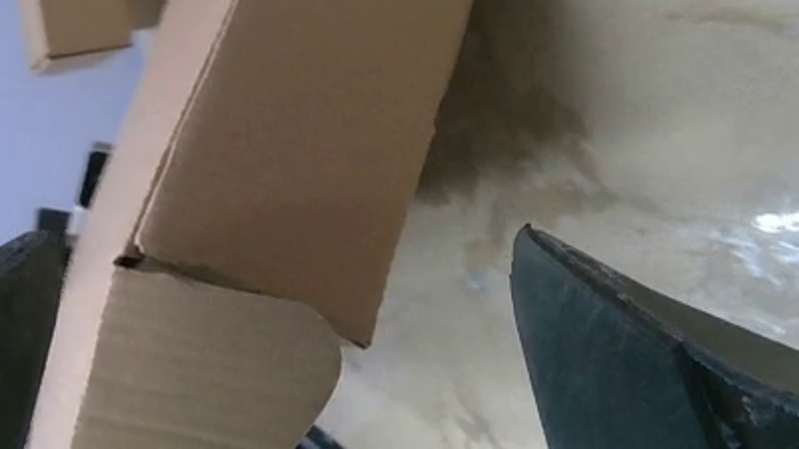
The distance between the lens and the box seen at (244, 224) is 188 mm.
The lateral shift required before the jaws line up with the box seen at (244, 224) is 9 mm left.
